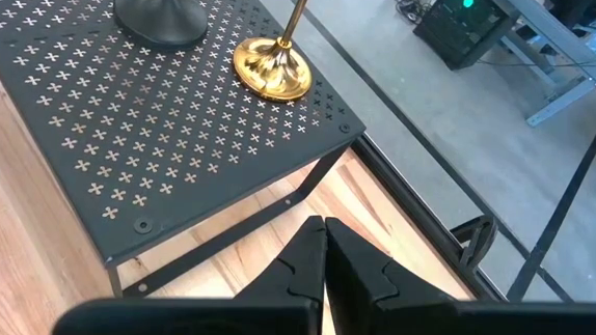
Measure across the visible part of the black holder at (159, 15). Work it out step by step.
Actual span ~ 6.4 cm
Edge pixels: (114, 17), (206, 17)
Span in pixels = 206 - 114 = 92 px
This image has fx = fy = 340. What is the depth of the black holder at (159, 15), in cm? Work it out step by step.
Distance from the camera = focal length * actual span / span in pixels = 340 * 6.4 / 92 = 23.7 cm
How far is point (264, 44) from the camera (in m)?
0.262
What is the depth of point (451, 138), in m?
2.081
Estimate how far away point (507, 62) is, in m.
3.007
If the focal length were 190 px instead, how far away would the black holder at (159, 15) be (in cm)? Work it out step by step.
Distance from the camera = focal length * actual span / span in pixels = 190 * 6.4 / 92 = 13.2 cm
